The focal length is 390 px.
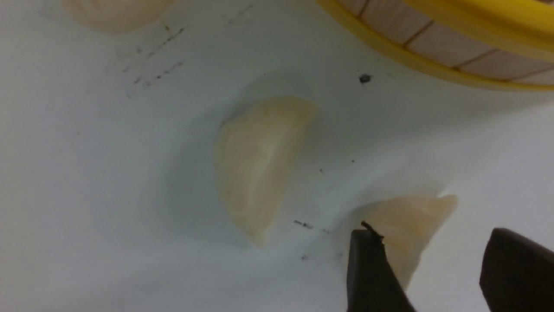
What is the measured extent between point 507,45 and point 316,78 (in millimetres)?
74

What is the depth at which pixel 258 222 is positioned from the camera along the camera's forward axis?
6.47 inches

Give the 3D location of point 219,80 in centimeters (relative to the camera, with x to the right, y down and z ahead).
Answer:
(-2.5, -3.4, 16.4)

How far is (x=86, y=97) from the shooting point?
0.168 metres

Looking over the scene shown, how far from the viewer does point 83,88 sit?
0.168 metres

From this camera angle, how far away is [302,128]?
16.1 cm

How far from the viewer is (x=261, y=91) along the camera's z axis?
0.163 m

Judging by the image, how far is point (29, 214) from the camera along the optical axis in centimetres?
17.0

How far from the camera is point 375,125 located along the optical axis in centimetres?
16.1

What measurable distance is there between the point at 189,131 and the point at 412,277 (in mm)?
110

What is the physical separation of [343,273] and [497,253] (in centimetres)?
6.9

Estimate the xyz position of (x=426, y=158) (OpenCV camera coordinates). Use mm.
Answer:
(60, -1, 160)

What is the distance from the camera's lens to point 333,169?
0.532 feet

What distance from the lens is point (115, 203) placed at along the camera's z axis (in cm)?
16.8

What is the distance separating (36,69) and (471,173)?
0.614ft

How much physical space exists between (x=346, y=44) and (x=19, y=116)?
143mm

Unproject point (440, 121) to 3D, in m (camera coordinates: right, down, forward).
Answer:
(0.066, -0.016, 0.159)

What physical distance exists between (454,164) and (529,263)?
6.7cm
